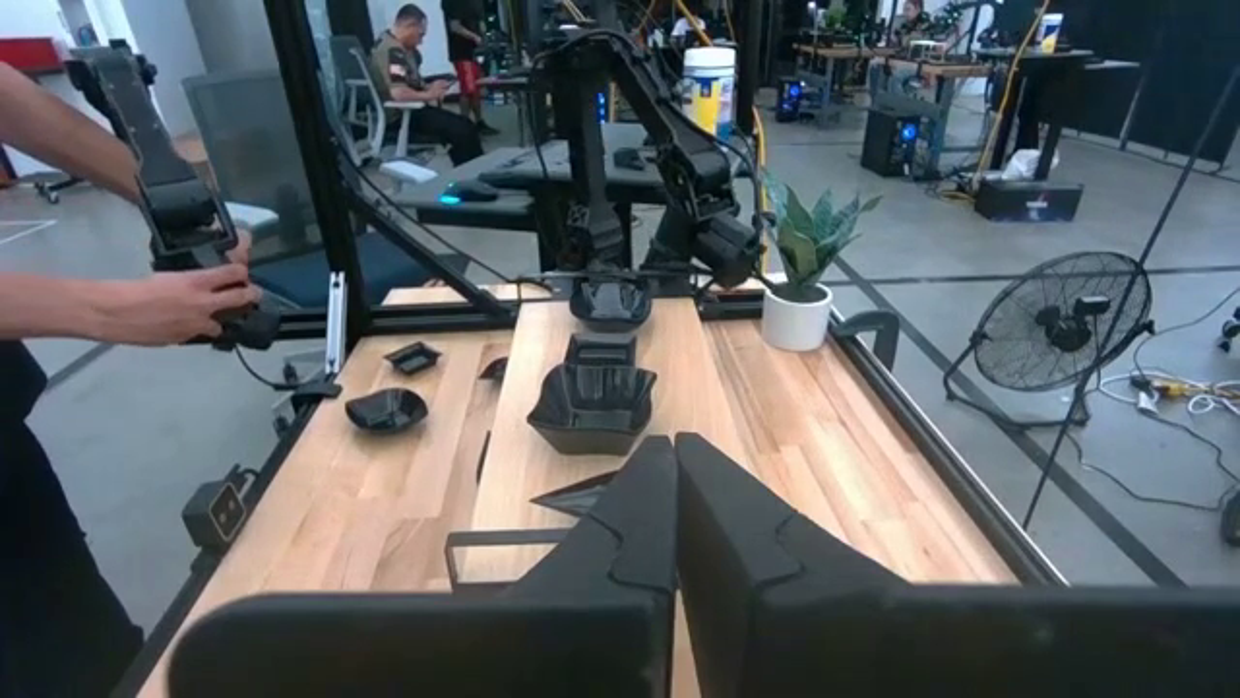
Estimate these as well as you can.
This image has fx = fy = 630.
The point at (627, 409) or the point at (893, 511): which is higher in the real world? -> The point at (627, 409).
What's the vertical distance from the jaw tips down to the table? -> 39.2 centimetres.
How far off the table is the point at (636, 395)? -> 19.0 centimetres.
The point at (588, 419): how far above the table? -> 18.5 centimetres.
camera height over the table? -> 46.5 centimetres.
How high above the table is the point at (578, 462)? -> 15.6 centimetres.
